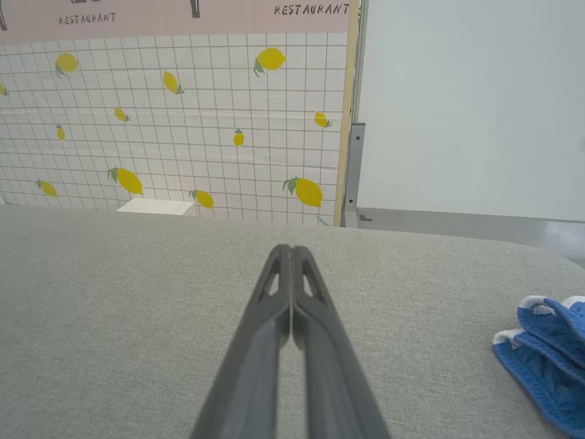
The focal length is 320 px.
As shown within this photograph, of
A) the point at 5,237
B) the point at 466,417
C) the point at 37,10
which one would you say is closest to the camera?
the point at 466,417

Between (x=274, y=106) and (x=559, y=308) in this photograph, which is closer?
(x=559, y=308)

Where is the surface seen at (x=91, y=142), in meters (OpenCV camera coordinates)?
(-0.630, -0.242, 0.985)

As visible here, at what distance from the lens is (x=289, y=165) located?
931 mm

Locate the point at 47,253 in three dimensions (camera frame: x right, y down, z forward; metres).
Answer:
(-0.302, 0.042, 0.382)

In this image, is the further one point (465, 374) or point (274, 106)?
point (274, 106)

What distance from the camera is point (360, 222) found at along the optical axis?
1155 mm

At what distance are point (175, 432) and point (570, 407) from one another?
0.269m

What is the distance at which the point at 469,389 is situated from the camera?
0.238 meters

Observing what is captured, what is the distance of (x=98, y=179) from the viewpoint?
104.7cm

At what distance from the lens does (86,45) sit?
0.848 m

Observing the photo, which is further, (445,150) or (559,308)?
(445,150)

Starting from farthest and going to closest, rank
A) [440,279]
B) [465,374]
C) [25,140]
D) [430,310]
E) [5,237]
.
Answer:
1. [25,140]
2. [5,237]
3. [440,279]
4. [430,310]
5. [465,374]

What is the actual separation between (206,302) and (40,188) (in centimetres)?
115.3

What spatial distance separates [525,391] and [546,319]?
0.209 ft

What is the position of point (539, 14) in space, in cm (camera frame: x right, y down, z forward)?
(61.9, -51.4, 81.2)

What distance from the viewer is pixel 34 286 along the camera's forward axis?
0.326m

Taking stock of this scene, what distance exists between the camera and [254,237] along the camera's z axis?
43.1cm

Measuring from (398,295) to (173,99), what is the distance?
821 millimetres

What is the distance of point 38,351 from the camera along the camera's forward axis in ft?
0.841

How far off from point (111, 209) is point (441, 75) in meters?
1.114

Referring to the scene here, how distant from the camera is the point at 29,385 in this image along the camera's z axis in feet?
0.755

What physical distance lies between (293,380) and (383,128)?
0.894m
